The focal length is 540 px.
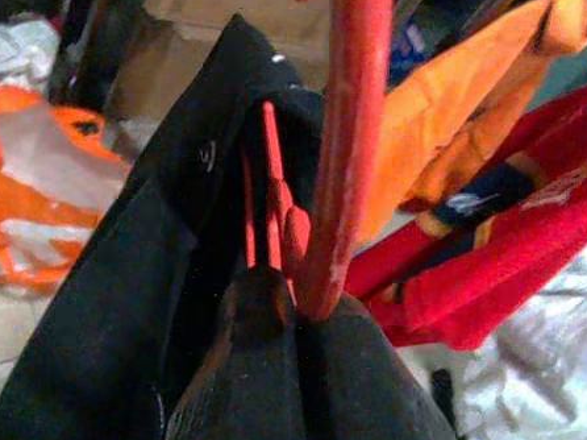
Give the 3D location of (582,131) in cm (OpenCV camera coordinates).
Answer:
(29.8, -9.2, 57.7)

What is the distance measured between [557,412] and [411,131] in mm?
469

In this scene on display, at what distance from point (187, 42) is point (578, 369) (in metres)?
0.759

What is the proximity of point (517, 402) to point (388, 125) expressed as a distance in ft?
1.568

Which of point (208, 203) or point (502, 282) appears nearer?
point (208, 203)

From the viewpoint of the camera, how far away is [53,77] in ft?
2.979

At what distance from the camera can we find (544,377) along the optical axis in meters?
0.698

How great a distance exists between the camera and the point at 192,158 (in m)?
0.171

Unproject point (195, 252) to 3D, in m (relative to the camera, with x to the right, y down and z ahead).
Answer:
(-0.031, 0.010, 0.165)

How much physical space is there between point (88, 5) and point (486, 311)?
70.9cm

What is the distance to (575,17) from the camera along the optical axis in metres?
0.485

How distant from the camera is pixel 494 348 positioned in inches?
30.28

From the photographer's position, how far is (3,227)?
715 millimetres

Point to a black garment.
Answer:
(115,361)

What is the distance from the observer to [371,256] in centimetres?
76.2

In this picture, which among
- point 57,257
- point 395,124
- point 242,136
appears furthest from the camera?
point 57,257

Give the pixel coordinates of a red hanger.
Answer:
[350, 123]

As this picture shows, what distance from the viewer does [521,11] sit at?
464 millimetres

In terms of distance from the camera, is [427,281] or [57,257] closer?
[427,281]
